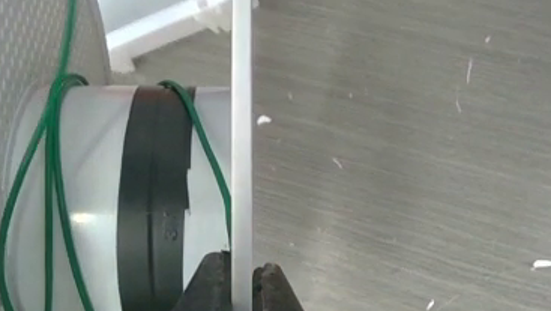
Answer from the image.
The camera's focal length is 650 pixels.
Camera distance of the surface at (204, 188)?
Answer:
166 millimeters
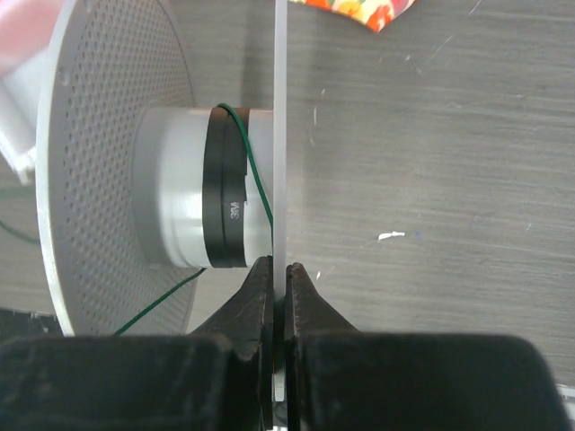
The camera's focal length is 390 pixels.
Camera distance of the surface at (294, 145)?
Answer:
406 millimeters
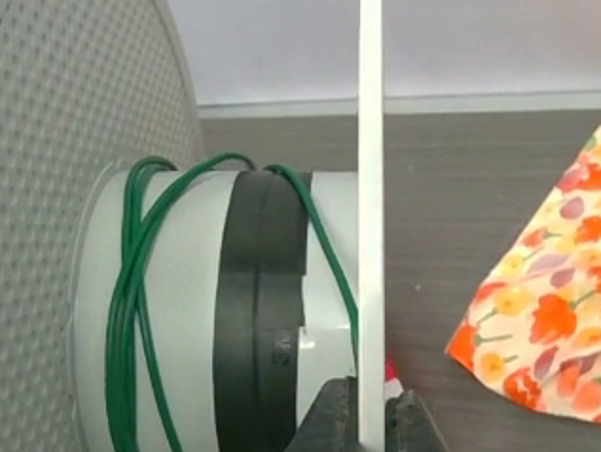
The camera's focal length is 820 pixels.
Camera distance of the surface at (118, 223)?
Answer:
182 millimeters
